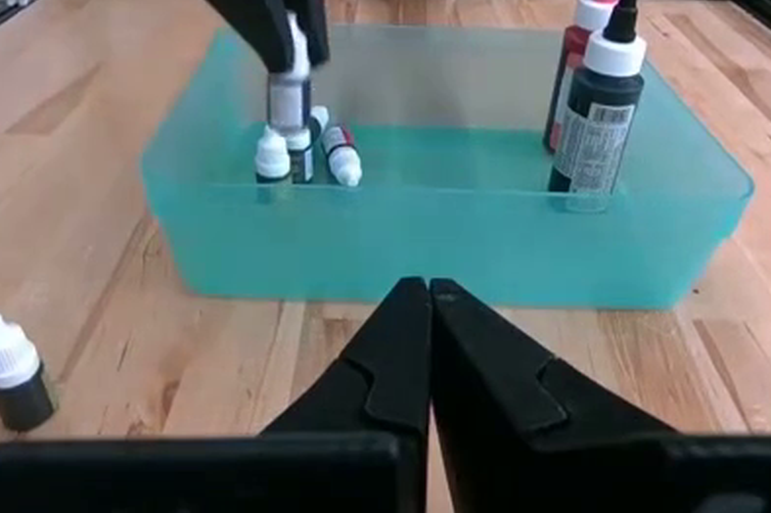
Input: Along the gripper's pointing direction, would the translucent green tray at (437, 91) lie beyond a 20 inches advance?
1: No
2: Yes
Output: 1
Input: For alignment with the bottle at (593, 6), is a left correction of the hand required?
1: No
2: Yes
Output: 1
Input: Where is the translucent green tray at (437, 91) left-right relative to the gripper fingers, and how far?
1: left 1.3 inches
2: right 1.3 inches
Output: 2
